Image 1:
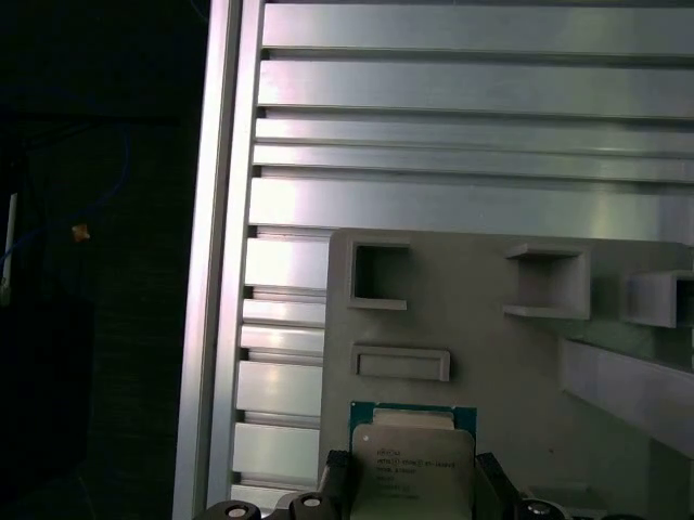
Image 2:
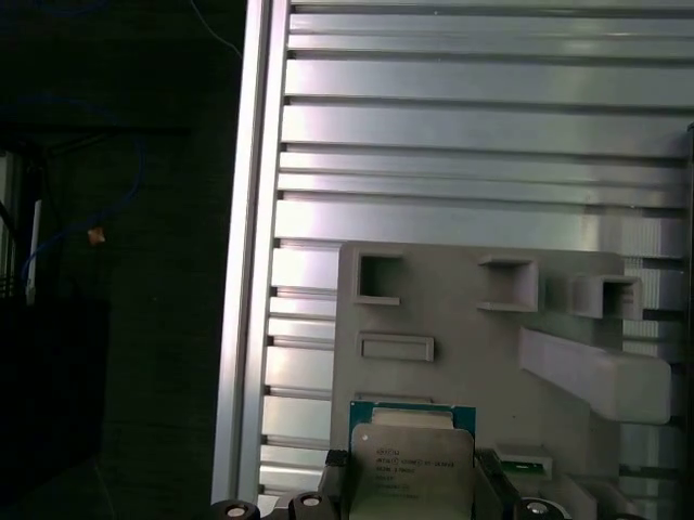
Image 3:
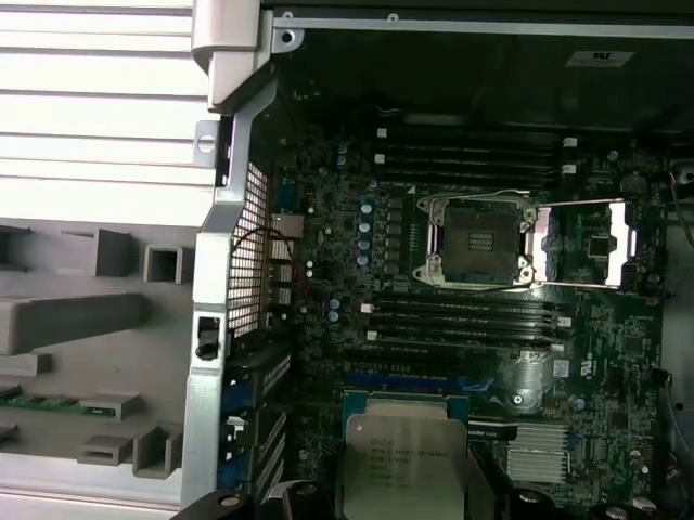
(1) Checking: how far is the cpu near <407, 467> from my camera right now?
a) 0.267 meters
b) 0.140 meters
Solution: b)
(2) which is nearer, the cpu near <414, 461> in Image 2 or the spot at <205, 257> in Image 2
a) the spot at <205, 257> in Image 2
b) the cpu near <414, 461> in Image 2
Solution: b)
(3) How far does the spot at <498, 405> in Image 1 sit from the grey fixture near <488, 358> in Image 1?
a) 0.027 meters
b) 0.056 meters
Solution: a)
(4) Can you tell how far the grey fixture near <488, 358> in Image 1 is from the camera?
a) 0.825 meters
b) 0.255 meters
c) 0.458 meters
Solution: b)
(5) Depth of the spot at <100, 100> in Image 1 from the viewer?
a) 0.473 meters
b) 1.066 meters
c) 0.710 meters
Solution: b)
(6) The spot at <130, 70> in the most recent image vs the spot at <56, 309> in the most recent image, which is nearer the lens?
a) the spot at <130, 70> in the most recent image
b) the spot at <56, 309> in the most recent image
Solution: b)
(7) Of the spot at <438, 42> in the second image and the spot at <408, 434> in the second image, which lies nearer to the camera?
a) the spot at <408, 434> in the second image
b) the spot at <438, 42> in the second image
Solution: a)
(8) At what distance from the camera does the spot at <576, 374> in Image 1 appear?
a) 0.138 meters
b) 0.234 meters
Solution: b)
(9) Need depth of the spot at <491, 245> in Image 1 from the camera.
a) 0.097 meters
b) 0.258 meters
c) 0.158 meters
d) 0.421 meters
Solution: b)
